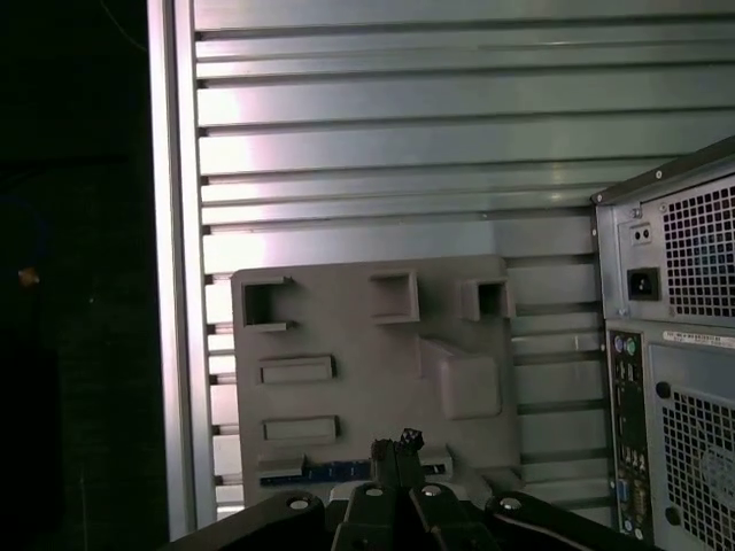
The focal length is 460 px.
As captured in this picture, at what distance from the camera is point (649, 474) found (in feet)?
1.02

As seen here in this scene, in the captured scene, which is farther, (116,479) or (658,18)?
(116,479)

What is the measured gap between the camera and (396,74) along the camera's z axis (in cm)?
37.1

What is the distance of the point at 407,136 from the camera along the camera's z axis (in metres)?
0.37

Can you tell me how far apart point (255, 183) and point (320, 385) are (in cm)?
16.9

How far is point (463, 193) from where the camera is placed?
369 mm

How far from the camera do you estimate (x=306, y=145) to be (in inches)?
14.44

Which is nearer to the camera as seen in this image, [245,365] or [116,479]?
[245,365]

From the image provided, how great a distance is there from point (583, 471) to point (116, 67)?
4.549ft

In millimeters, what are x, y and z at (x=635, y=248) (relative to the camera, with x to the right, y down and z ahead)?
(202, -25, 337)

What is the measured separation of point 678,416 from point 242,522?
0.955 feet

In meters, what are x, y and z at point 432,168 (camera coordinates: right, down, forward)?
(0.054, -0.092, 0.369)

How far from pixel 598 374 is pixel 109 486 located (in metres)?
1.22

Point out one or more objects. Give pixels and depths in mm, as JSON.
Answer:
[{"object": "grey tray", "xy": [345, 344], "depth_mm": 355}, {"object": "table", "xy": [401, 149], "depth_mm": 369}]

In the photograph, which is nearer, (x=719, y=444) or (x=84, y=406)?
(x=719, y=444)

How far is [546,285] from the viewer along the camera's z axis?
1.210 feet

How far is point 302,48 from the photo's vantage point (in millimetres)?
370

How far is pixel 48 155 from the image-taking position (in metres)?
1.18
